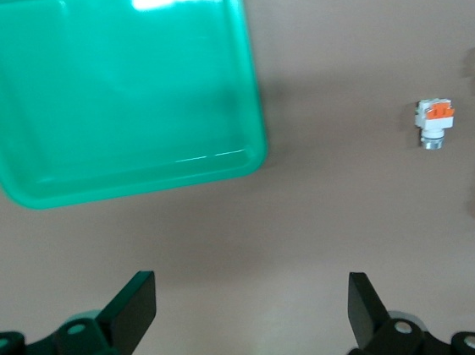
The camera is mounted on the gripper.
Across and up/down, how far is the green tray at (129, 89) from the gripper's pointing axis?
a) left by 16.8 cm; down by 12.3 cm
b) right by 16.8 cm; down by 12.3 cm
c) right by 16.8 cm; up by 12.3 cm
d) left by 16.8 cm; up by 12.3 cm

d

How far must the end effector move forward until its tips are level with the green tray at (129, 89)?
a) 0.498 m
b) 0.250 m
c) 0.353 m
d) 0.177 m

b

